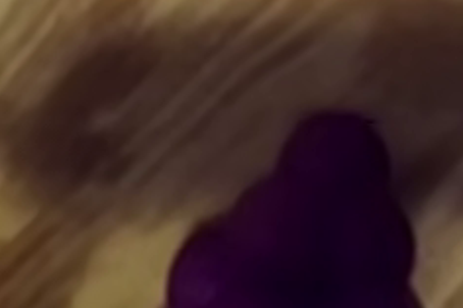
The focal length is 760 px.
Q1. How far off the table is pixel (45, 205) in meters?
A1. roughly 0.000 meters

